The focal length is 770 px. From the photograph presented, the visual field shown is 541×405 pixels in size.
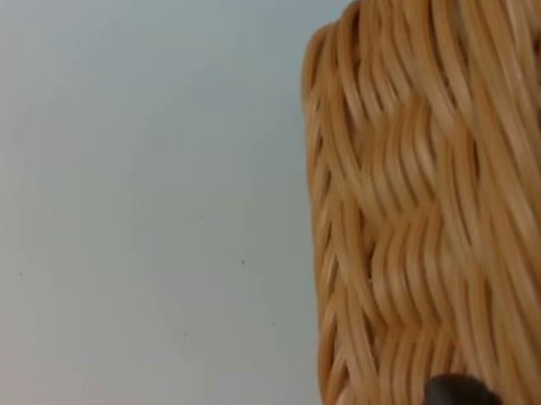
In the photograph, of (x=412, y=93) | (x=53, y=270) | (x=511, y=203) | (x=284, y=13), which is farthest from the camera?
(x=284, y=13)

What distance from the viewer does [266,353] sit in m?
0.324

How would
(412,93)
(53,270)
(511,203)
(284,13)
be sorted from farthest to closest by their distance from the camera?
1. (284,13)
2. (53,270)
3. (412,93)
4. (511,203)

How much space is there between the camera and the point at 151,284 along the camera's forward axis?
1.001ft

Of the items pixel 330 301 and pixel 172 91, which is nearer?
pixel 330 301

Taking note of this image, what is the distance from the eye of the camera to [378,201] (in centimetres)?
15.4

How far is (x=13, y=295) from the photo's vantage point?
274 millimetres

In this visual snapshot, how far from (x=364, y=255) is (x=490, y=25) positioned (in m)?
0.054

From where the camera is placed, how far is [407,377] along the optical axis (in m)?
0.142

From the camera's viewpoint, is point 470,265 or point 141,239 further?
point 141,239

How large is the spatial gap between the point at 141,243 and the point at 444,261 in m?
0.191

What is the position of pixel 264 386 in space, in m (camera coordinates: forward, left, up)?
(0.319, 0.003, -0.076)

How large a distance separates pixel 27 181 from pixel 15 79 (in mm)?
42

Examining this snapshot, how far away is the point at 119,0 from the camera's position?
336mm

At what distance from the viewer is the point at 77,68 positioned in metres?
0.315

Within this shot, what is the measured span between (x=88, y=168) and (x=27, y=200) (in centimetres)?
2.8

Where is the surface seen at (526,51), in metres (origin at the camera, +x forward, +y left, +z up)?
(0.120, -0.038, 0.023)

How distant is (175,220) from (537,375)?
22.4 centimetres

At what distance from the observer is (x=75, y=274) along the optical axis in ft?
0.948

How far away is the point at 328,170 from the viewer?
0.553 feet

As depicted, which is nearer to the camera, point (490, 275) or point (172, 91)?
point (490, 275)

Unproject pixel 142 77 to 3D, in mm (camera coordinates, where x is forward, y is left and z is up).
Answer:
(331, 55, 54)

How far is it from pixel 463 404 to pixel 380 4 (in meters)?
0.086
